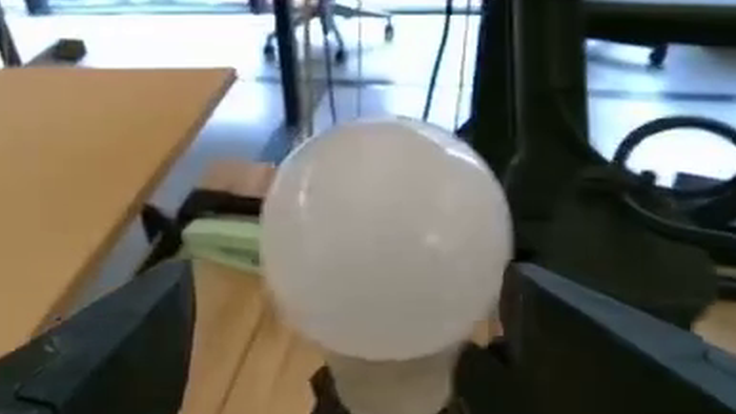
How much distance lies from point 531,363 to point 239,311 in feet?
2.06

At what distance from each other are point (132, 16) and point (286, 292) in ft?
11.93

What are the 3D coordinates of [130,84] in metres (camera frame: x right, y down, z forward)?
(-0.415, -0.213, 1.025)

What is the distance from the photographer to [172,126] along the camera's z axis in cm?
90.1

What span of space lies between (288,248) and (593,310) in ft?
0.25

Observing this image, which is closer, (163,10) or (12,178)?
(12,178)

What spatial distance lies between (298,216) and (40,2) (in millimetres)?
3832

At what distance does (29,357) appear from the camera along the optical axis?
0.07m

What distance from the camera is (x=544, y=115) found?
393mm

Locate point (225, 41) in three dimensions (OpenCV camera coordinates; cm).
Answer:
(-70.6, -82.1, 296.1)

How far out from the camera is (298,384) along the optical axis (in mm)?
623

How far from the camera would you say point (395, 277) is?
142mm

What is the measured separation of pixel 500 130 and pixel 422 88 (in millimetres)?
2002

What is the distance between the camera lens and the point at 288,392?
61.4cm

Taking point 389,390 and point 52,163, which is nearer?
point 389,390

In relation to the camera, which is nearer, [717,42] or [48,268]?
[48,268]

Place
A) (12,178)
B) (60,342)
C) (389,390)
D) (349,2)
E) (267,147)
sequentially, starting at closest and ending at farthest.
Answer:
(60,342) → (389,390) → (12,178) → (267,147) → (349,2)

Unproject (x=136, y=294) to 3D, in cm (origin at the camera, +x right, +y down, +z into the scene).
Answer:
(-3.3, 1.3, 8.5)

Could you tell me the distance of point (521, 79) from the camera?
0.40 m

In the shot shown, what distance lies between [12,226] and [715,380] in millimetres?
798

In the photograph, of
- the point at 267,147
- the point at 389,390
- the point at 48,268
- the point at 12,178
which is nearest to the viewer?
the point at 389,390

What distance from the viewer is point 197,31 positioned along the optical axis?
10.182ft

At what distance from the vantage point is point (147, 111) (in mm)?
943
